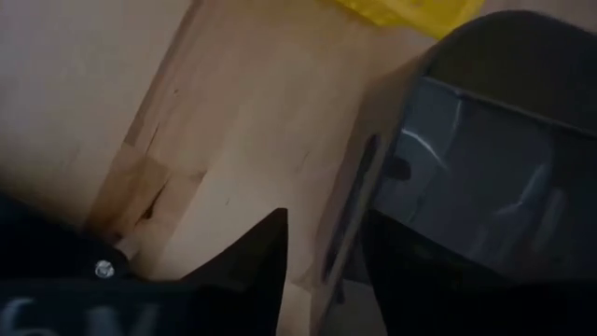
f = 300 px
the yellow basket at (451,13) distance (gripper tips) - 0.12 metres.
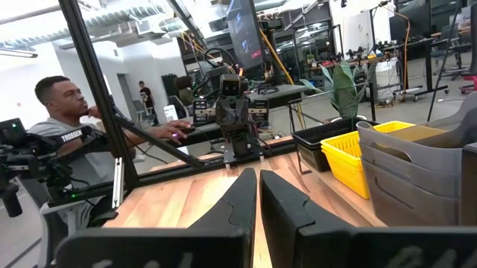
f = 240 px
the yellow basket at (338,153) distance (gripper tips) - 0.32 metres.
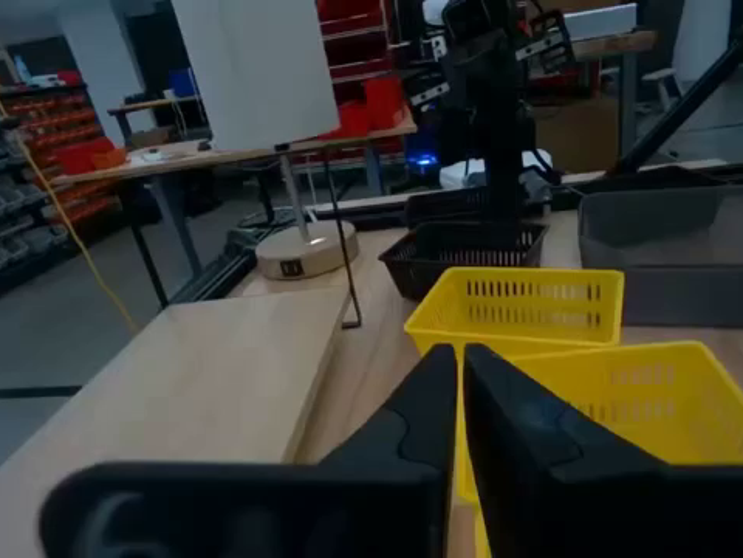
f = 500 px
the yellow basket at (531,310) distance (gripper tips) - 0.35 metres.
